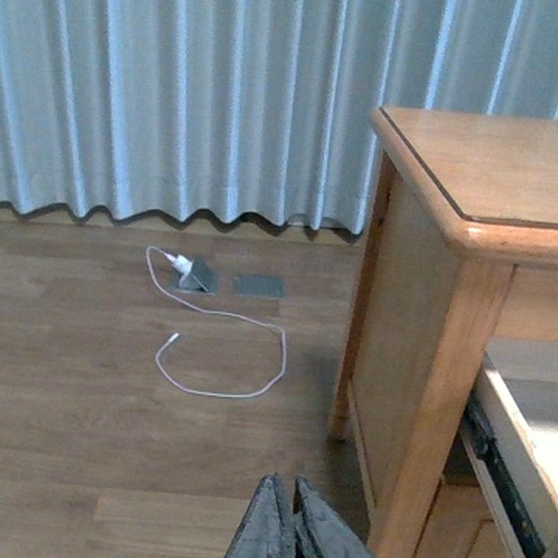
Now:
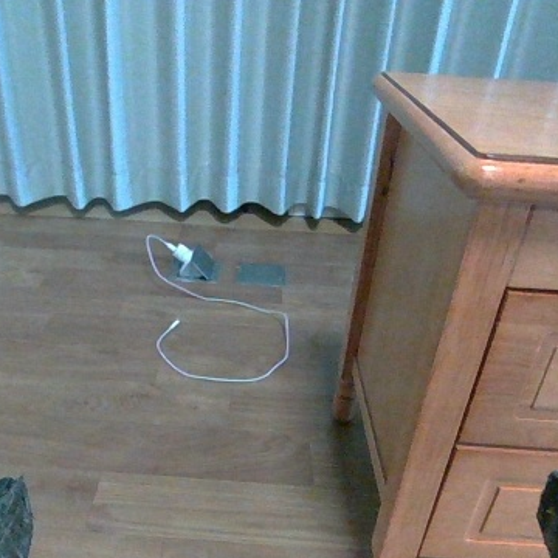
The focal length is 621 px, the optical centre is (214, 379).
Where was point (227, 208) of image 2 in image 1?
[226, 218]
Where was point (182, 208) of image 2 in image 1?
[182, 217]
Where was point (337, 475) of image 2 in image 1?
[330, 492]
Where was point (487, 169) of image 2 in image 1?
[472, 231]
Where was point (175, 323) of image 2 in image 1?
[174, 336]
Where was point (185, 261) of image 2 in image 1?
[184, 272]
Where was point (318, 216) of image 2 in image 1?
[317, 227]
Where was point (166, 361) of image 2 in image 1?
[165, 376]
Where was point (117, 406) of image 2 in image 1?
[116, 421]
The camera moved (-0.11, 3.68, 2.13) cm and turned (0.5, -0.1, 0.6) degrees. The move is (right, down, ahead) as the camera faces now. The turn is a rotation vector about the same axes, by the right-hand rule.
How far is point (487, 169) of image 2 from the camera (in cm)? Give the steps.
In image 1: (472, 231)
Lens distortion: small
With the camera's turn undone = (472, 231) rotated by (-0.5, 0.1, -0.6) degrees = (471, 234)
Shift in y = 234 - 169 = 65 px
Pixels from centre = 234 - 379 = -145 px
Depth = (focal length · move down - pixels from centre · move ahead) / shift = (621 · 3.68 - (-145) · 2.13) / 65 = (2285.28 - (-308.85)) / 65 = 2594.13 / 65 = 39.9 cm
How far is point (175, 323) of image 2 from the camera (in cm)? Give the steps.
In image 1: (174, 336)
Lens distortion: small
With the camera's turn undone = (174, 336) rotated by (-0.5, 0.1, -0.6) degrees = (175, 342)
Shift in y = 342 - 323 = 19 px
Pixels from centre = 342 - 379 = -37 px
Depth = (focal length · move down - pixels from centre · move ahead) / shift = (621 · 3.68 - (-37) · 2.13) / 19 = (2285.28 - (-78.81)) / 19 = 2364.09 / 19 = 124.4 cm
